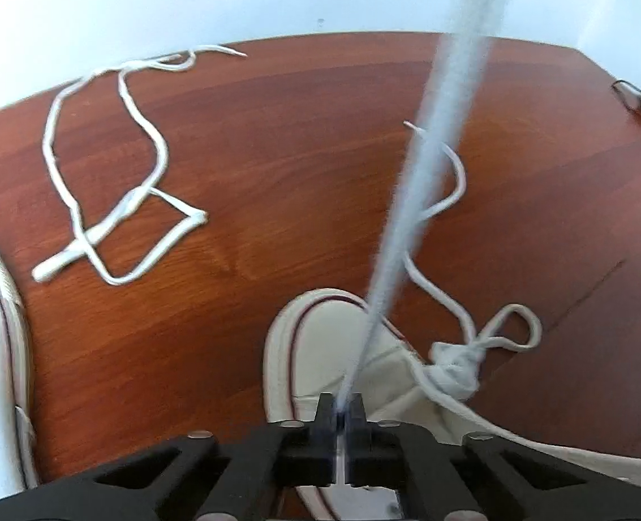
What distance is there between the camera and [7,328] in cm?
19.5

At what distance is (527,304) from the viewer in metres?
0.302

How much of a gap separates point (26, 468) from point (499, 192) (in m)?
0.427

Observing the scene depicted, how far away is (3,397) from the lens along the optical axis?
161 millimetres

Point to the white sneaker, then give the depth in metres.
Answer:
(326, 347), 0.205 metres

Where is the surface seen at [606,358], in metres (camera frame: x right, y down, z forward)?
(0.232, 0.075, 0.283)

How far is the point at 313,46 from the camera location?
1.695 feet

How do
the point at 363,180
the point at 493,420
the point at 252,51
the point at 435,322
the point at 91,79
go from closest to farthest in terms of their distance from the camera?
the point at 493,420 < the point at 435,322 < the point at 363,180 < the point at 91,79 < the point at 252,51

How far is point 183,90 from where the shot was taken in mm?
405

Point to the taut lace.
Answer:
(436,154)

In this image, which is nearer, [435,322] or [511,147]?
[435,322]

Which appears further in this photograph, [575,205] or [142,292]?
[575,205]

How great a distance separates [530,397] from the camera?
25.1cm

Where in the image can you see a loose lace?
(129,200)

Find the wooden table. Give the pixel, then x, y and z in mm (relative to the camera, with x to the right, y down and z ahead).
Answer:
(275, 165), at (-37, -79, 348)

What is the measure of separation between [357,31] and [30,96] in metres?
0.461

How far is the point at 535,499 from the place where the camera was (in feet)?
0.195

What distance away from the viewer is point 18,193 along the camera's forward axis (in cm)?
28.8

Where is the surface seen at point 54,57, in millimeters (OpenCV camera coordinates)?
(-297, -233, 368)

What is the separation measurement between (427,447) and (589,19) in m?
1.233

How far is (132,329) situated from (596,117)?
0.764 metres
